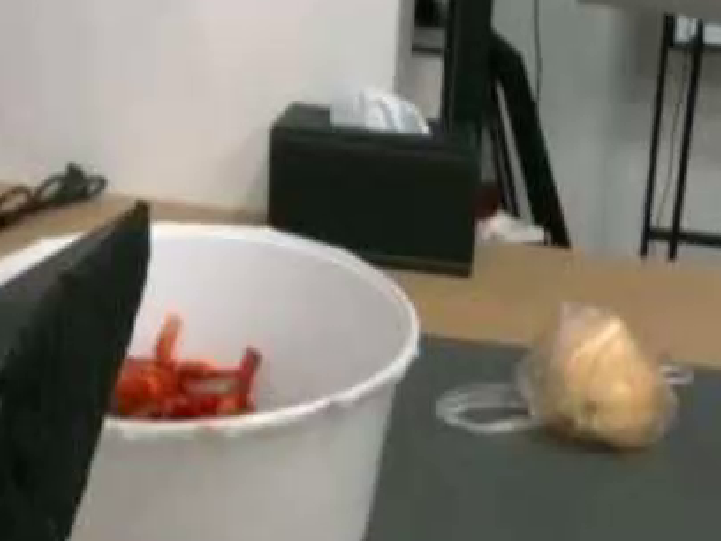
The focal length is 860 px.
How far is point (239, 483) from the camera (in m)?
0.347
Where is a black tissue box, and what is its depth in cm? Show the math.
Pixel: (391, 197)
Edge pixels: (270, 170), (473, 210)
Size in pixels = √((473 - 270)² + (210 - 170)²) = 207 px
Actual size ≈ 19.0 cm
Depth = focal length · actual size / size in pixels = 860 · 19.0 / 207 = 78.9 cm
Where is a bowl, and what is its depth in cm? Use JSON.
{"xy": [220, 527], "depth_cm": 35.2}
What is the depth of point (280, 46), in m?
0.901
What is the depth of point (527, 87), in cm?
218.7
